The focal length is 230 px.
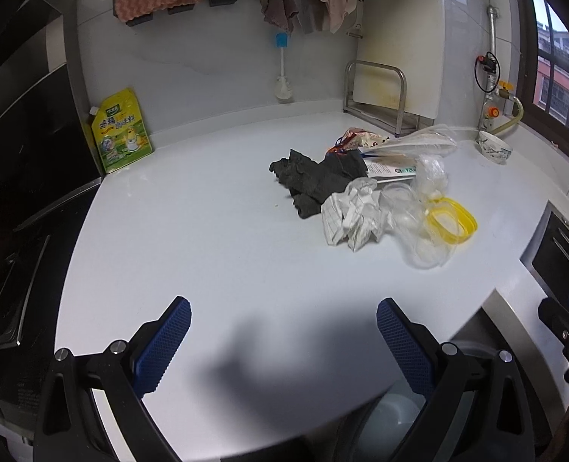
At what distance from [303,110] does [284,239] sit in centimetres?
47.2

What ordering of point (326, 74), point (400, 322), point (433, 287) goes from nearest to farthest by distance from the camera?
point (400, 322) < point (433, 287) < point (326, 74)

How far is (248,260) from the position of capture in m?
0.225

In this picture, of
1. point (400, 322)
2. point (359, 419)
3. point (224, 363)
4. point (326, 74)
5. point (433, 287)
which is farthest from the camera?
point (326, 74)

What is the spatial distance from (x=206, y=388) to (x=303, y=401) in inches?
2.80

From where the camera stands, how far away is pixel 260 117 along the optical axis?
541mm

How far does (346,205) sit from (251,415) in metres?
0.193

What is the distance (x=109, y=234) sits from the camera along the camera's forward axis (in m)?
0.262

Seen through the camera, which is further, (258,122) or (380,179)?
(258,122)

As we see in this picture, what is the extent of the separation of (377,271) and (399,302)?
0.128 feet

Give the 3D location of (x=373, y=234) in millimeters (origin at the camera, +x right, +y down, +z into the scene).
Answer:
(98, 4, 243)

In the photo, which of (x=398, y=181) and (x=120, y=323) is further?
(x=398, y=181)

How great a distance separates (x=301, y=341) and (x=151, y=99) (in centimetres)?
55.5

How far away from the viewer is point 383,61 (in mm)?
413

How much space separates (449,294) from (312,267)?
14.3 cm

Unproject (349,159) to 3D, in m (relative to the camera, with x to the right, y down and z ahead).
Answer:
(0.081, -0.090, 0.274)

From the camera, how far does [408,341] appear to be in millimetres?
74

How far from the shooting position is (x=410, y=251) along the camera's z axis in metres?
0.224

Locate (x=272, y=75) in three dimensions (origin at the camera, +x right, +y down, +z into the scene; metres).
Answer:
(-0.029, -0.384, 0.482)

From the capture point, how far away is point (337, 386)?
135 millimetres

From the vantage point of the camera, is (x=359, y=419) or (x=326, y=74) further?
(x=326, y=74)

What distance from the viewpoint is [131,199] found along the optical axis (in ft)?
1.057

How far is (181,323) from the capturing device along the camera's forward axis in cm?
9.5
